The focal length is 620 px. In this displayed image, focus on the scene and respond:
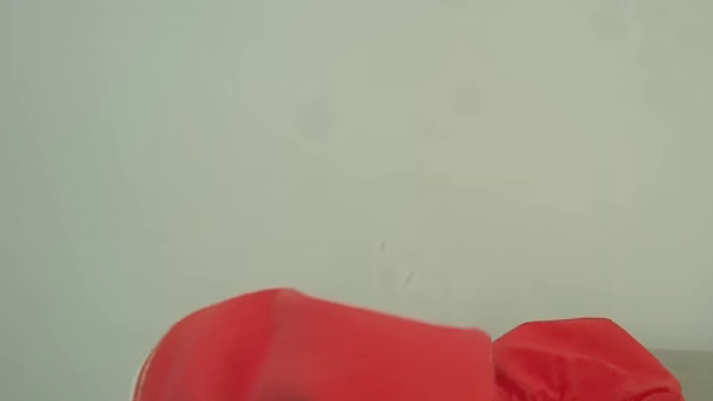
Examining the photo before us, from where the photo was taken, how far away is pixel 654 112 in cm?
61.9

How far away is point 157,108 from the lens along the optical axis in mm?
667

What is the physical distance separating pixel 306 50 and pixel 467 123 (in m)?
0.169

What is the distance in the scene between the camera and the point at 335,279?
0.694m

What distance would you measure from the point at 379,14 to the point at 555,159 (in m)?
0.223

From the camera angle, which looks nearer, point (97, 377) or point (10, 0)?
point (10, 0)

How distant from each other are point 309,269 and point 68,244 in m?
0.258

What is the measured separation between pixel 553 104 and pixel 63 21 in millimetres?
473

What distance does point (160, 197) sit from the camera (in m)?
0.690

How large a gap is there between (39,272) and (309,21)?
401 millimetres

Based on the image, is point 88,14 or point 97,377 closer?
point 88,14

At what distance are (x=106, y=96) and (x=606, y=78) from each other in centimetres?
49.2

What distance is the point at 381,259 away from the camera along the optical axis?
68.5 centimetres

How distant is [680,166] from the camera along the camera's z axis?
0.629m

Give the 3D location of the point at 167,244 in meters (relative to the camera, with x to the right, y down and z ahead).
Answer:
(-0.202, 0.050, 0.701)

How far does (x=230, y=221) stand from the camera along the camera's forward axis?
0.689 meters

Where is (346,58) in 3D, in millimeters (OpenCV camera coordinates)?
(-7, -133, 638)

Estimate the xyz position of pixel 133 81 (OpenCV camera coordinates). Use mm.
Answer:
(-211, -110, 662)

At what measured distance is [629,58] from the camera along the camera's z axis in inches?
23.97

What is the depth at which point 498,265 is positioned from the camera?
0.674 m

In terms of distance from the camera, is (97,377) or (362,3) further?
(97,377)
